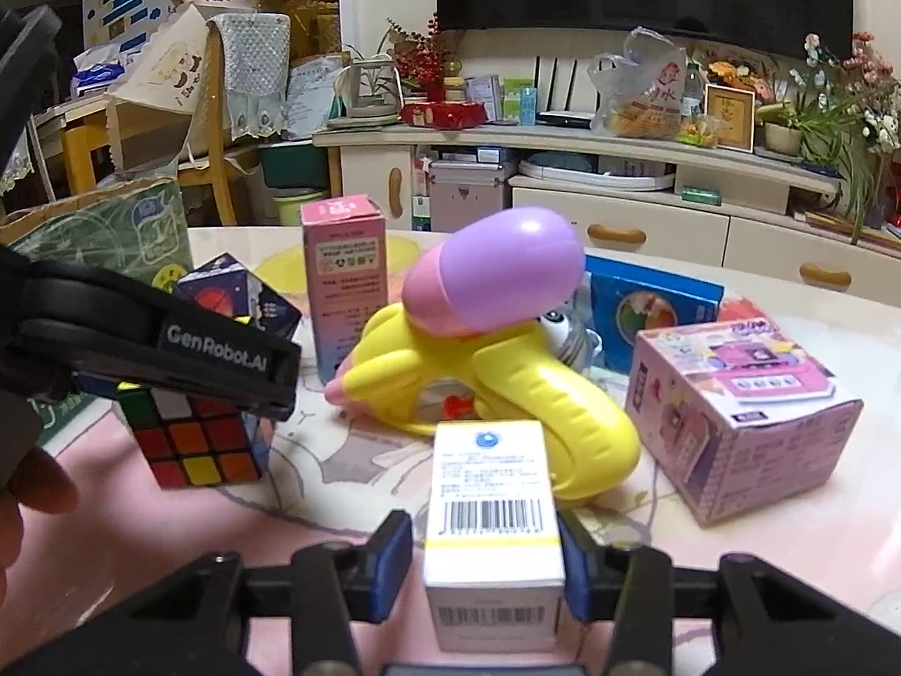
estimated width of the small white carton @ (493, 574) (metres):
0.03
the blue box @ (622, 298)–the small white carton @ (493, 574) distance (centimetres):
17
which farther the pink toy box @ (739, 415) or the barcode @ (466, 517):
pink toy box
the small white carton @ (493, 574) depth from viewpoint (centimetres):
10
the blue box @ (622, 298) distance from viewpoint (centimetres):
23
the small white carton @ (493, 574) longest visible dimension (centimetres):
6
